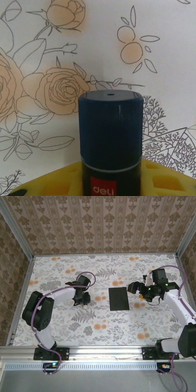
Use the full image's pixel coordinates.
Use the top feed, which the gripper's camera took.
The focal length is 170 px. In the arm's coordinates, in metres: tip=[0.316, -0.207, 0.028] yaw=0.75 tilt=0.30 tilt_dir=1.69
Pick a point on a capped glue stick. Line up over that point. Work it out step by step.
Capped glue stick: pixel (110, 141)
Going straight down, the gripper lands at: (111, 168)
Error right in the image ≈ -0.005 m
Error up in the image ≈ 0.030 m
Image right, in the arm's axes = (cos(yaw), sin(yaw)) = (cos(0.75), sin(0.75)) = (0.732, 0.682)
Image up, in the arm's axes = (-sin(yaw), cos(yaw)) = (-0.682, 0.732)
Move = error right × image right + error up × image up = -0.005 × (0.732, 0.682) + 0.030 × (-0.682, 0.732) = (-0.024, 0.019) m
New position = tip + move = (0.316, -0.207) + (-0.024, 0.019) = (0.292, -0.188) m
Length of the move = √((-0.024)² + 0.019²) = 0.031 m
Already lined up (within 0.02 m)? 0.031 ≥ 0.02, so no
